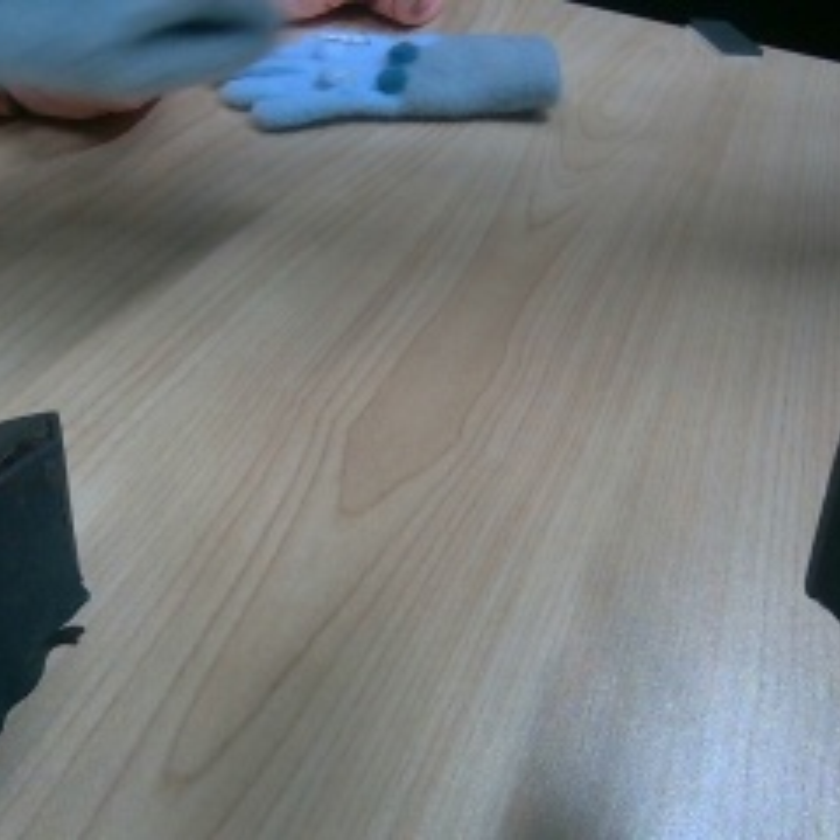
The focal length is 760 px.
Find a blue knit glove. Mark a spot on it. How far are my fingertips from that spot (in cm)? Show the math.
Where the fingertips would meet: at (435, 471), depth: about 11.4 cm
Blue knit glove: at (341, 75), depth: about 28.9 cm
Ahead = object depth - fingertip depth = 28.9 - 11.4 = 17.5 cm
Right of the fingertips: about -2.1 cm
Down from the fingertips: about -13.9 cm
Straight-line distance = sqrt(ahead^2 + right^2 + down^2) = sqrt(17.5^2 + (-2.1)^2 + (-13.9)^2) = 22.4 cm
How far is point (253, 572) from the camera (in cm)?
14.2
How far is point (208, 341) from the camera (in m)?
0.187
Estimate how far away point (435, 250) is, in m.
0.225
